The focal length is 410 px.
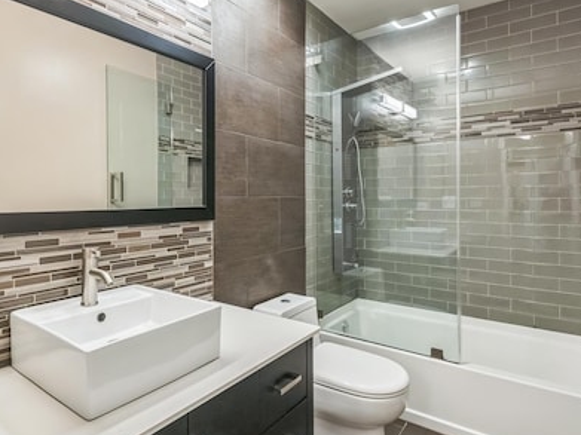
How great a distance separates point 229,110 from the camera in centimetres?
185

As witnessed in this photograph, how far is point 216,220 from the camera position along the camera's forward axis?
5.87 ft

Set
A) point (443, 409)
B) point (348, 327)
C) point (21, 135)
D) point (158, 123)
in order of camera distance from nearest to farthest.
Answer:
point (21, 135)
point (158, 123)
point (443, 409)
point (348, 327)

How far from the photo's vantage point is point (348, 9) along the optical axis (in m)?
2.69

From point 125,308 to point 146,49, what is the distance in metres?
0.93

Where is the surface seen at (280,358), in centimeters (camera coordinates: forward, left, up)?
(123, 4, -42)

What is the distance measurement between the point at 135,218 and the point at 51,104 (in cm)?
47

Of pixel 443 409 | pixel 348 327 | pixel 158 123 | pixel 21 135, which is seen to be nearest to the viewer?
pixel 21 135

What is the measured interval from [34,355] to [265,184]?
1.37 m

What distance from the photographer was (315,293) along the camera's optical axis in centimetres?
265

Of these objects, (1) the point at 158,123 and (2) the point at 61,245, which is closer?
(2) the point at 61,245

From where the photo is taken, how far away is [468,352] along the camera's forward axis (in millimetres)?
2829

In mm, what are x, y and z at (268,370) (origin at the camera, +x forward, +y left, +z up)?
(1182, 73, -435)

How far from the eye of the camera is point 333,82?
2.75 metres

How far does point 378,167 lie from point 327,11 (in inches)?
43.4

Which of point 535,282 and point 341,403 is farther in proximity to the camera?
point 535,282

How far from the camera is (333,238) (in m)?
2.84

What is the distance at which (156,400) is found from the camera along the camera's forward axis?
2.97ft

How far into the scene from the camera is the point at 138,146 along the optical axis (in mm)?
1422

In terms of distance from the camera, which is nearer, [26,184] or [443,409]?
[26,184]

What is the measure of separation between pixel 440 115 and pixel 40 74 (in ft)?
7.91

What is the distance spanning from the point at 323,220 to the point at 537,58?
1.65 metres

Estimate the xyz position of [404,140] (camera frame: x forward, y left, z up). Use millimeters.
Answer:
(2904, -756, 535)
